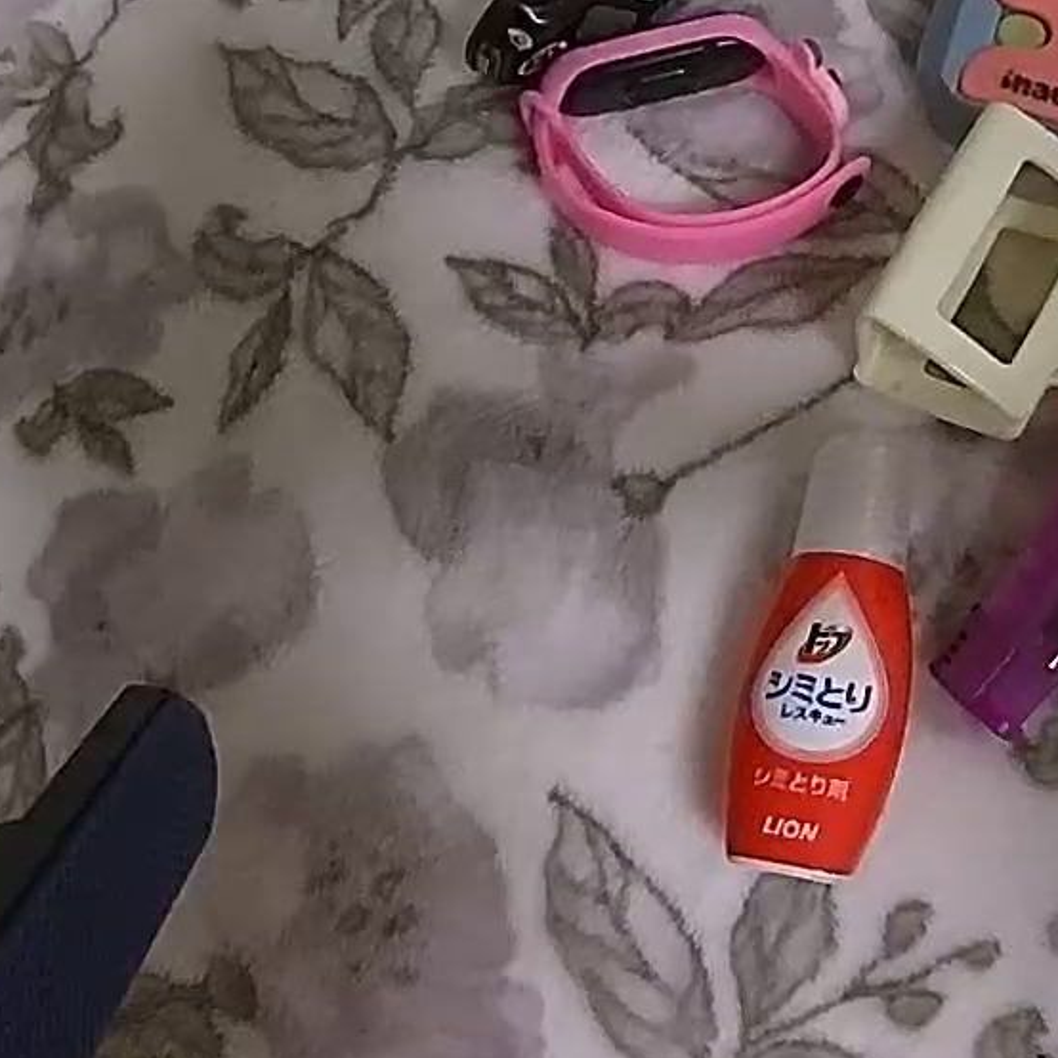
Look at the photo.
- Quick one: the red stain-remover bottle at column 818, row 736 narrower than 1 centimeter?
= No
- In this wrist photo, which way must the red stain-remover bottle at column 818, row 736 be shifted sideways to sit at the horizontal centre?
= left
